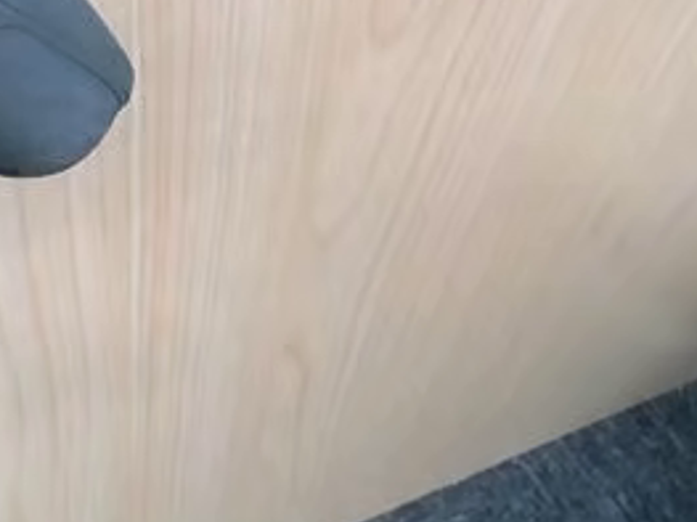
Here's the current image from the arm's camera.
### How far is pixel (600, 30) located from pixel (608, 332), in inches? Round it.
13

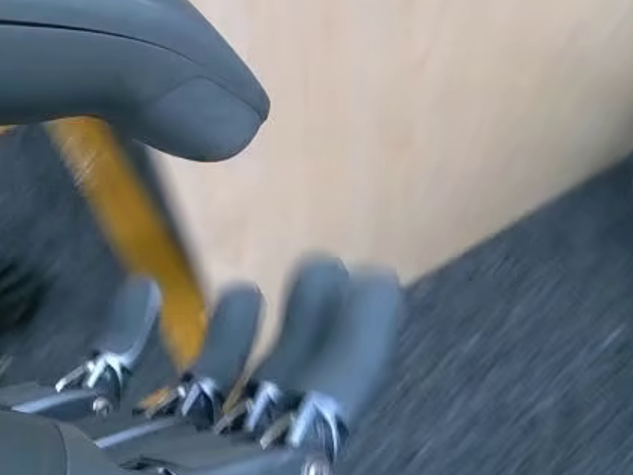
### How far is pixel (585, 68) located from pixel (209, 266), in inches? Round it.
16

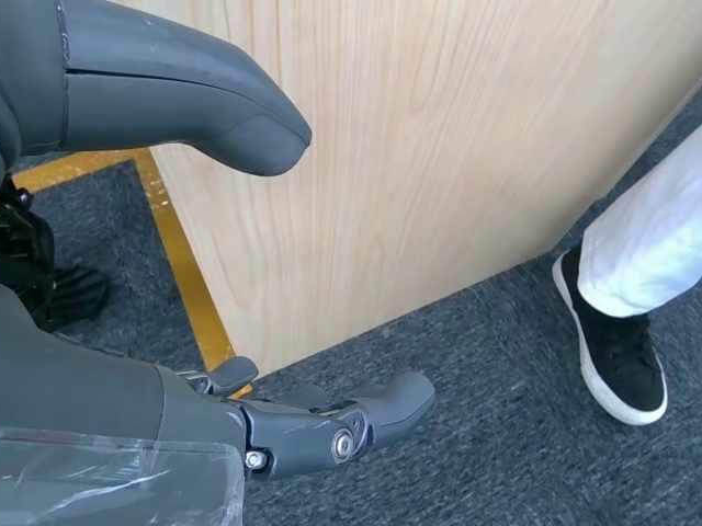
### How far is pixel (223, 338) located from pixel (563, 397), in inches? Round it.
23

